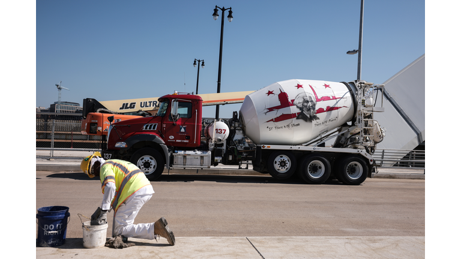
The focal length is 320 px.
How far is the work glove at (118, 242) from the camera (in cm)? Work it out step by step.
Edge pixels: (104, 244), (135, 244)
Real span ≈ 40.2 cm
Span in pixels = 135 - 104 = 31 px
Distance = focal length · real span / span in pixels = 320 · 40.2 / 31 = 415.0 cm
